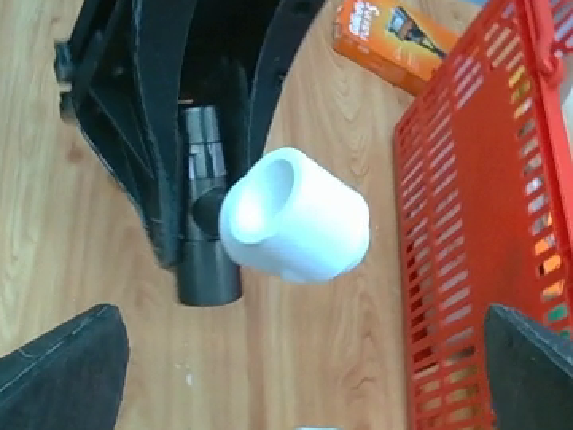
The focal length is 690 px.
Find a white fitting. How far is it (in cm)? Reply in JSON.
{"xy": [292, 214], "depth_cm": 21.6}
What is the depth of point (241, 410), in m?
0.516
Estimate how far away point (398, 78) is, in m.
0.742
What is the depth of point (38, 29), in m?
0.565
